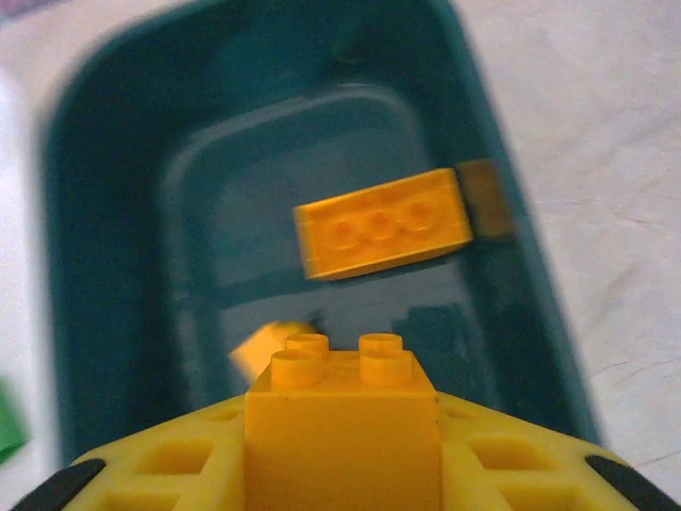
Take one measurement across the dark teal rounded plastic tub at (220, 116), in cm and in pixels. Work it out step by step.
Actual size ≈ 16.6 cm
Edges: (48, 234), (527, 216)
Size in pixels = √((527 − 48)² + (234 − 216)²) = 479 px
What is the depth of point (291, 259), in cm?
19.8
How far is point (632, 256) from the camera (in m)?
0.172
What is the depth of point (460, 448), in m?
0.065
